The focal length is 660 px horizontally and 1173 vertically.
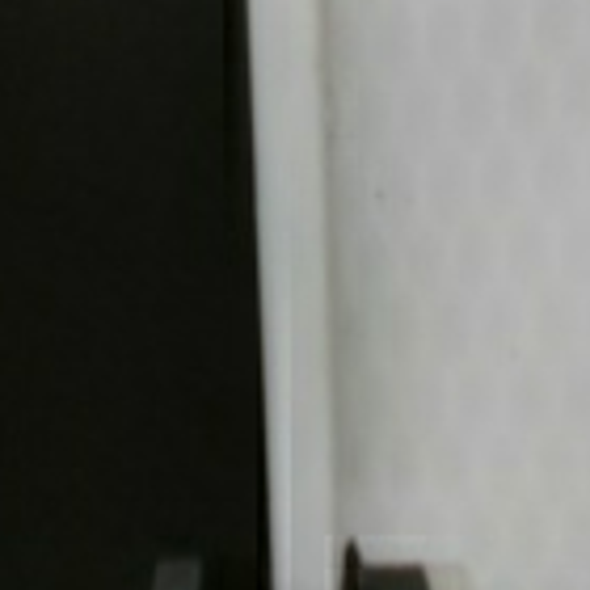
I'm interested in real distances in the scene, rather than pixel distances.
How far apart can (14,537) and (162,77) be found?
5.5 cm

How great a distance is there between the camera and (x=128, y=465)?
0.117m

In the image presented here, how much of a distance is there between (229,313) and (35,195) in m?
0.035

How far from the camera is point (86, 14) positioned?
10.9 centimetres

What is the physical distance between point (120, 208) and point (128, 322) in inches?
0.44

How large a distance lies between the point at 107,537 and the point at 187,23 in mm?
53

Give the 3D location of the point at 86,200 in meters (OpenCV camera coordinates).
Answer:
(-0.036, -0.009, 0.112)

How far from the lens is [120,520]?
0.389 feet

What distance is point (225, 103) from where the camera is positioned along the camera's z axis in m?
0.110

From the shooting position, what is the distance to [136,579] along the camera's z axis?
119 millimetres

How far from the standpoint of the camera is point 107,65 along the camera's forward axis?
0.110 meters

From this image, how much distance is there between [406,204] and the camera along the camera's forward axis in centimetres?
10.4

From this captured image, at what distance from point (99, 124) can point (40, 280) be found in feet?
0.063

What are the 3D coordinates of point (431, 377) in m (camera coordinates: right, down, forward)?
(0.022, 0.007, 0.107)

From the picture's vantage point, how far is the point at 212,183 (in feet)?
0.366

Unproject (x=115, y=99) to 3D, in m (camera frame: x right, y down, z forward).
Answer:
(-0.030, -0.019, 0.110)

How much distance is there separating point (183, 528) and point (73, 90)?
0.154 feet

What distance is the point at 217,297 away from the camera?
11.4cm
